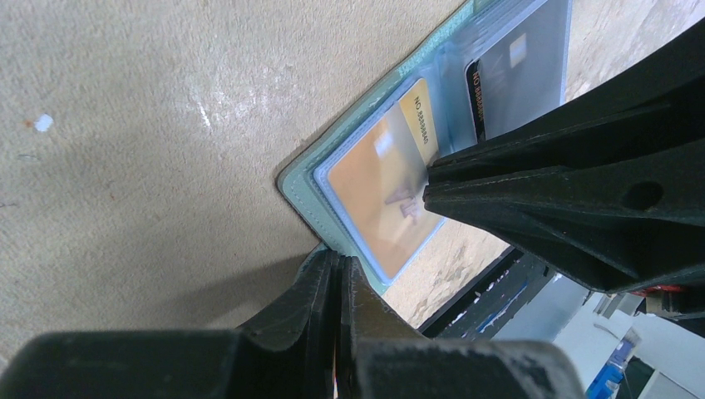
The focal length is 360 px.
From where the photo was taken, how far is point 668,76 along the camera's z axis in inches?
3.87

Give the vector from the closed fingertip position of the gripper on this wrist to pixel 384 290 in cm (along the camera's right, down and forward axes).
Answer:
(2.2, 2.2, 4.0)

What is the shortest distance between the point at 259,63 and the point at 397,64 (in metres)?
0.053

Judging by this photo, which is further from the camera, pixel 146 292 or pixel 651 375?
pixel 651 375

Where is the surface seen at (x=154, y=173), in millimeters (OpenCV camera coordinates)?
(-52, -7, 92)

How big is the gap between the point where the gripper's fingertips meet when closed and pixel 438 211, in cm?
4.7

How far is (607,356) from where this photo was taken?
95.28 inches

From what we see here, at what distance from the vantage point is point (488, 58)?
13.1cm

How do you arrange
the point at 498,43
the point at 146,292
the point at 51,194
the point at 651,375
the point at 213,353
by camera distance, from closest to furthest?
the point at 213,353 → the point at 51,194 → the point at 146,292 → the point at 498,43 → the point at 651,375

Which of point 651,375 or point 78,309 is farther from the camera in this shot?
point 651,375

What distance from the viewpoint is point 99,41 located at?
0.237ft

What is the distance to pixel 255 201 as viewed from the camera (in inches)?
4.58

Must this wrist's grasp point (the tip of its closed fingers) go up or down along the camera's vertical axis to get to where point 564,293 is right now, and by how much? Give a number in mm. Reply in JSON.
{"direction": "down", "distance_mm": 139}

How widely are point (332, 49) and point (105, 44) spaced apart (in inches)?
2.29

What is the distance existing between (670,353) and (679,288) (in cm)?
323.3

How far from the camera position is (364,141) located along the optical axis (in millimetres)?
127

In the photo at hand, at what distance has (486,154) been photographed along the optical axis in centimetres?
14.0

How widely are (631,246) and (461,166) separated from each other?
64 millimetres

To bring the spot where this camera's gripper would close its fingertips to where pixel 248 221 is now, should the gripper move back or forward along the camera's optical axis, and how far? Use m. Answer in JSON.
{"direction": "back", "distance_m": 0.030}

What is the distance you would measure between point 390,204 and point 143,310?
0.317ft

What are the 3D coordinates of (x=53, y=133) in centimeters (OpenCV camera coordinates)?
(-6.4, -1.4, 7.4)

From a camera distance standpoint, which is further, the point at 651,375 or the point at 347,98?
the point at 651,375

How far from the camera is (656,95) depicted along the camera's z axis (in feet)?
0.327

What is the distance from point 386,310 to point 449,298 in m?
0.213

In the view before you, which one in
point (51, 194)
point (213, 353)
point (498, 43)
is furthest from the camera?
point (498, 43)

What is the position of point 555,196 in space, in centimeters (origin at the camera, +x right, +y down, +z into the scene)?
(6.2, -0.1, 11.1)

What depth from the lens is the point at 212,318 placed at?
0.127 m
